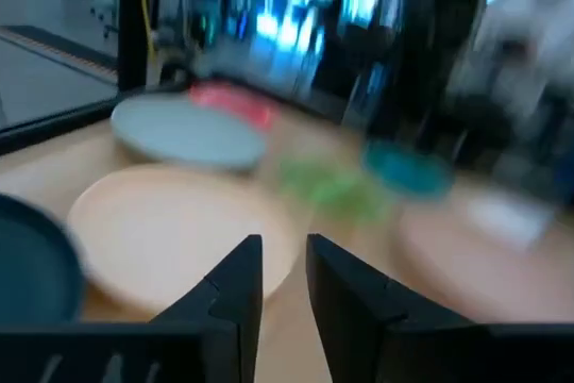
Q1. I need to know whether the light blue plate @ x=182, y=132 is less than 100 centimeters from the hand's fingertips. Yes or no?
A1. yes

